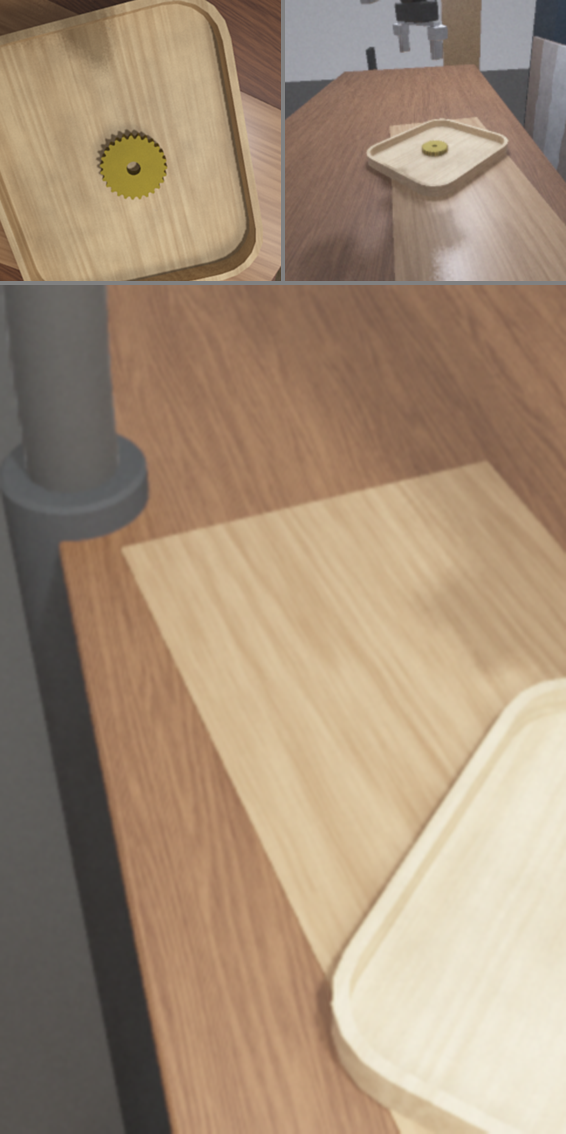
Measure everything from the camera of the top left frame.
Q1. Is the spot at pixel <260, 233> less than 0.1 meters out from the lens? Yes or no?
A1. no

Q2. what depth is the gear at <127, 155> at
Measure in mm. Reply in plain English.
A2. The z-distance from the camera to the gear at <127, 155> is 294 millimeters.

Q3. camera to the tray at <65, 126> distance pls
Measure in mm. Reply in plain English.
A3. In this image, the depth of the tray at <65, 126> is roughly 299 millimeters.

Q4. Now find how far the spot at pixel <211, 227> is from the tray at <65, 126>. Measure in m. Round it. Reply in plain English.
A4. As the crow flies, the tray at <65, 126> to the spot at pixel <211, 227> is 0.16 meters.

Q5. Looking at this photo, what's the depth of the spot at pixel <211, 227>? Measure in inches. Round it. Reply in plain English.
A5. Relative to the camera, the spot at pixel <211, 227> sits at a depth of 13 inches.

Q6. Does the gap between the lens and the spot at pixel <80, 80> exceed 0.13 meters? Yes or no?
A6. yes

